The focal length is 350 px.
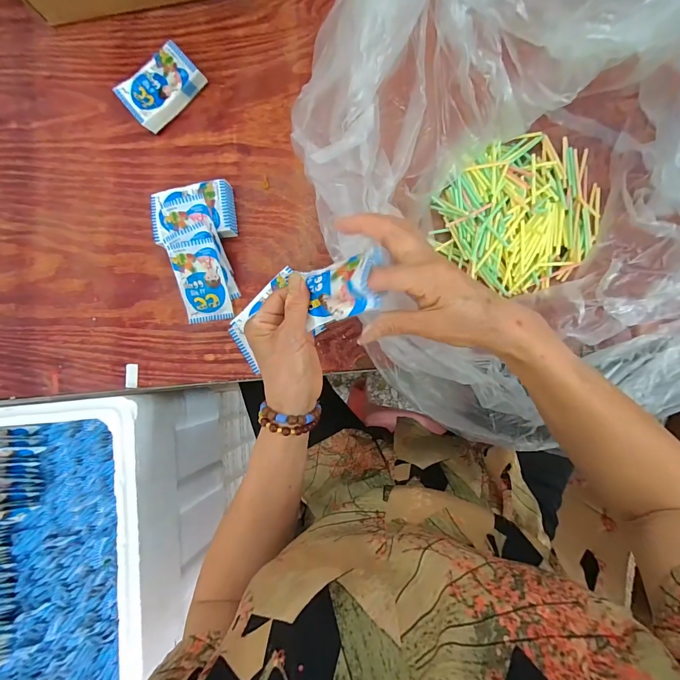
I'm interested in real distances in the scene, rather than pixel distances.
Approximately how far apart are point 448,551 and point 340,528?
0.105 meters

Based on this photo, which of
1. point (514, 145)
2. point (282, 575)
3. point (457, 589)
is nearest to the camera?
point (457, 589)

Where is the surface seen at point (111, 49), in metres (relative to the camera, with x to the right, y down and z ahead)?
(-0.341, -0.434, 0.525)

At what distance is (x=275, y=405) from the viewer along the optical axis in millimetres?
312

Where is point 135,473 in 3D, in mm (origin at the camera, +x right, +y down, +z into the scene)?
(-264, 173, 455)

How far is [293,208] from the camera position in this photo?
464mm

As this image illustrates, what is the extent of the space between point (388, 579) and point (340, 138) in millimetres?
372

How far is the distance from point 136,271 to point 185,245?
105 mm

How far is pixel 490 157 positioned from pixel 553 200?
87 mm

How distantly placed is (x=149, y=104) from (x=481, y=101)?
43.7cm

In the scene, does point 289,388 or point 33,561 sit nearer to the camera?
point 289,388

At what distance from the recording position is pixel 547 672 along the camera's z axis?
168 millimetres

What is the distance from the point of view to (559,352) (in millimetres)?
279

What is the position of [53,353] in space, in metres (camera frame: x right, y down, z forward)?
(-0.416, 0.020, 0.509)

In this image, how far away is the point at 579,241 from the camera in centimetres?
39.9

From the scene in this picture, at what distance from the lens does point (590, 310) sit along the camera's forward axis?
359mm

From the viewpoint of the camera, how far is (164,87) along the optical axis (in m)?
0.485

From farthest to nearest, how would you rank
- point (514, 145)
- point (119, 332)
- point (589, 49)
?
point (119, 332) > point (514, 145) > point (589, 49)

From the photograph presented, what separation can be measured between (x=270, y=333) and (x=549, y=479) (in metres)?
0.453

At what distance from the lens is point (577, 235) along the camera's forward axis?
0.401 meters

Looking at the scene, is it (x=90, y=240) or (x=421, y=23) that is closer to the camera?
(x=421, y=23)

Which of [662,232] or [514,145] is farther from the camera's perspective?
[514,145]

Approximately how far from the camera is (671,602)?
216mm
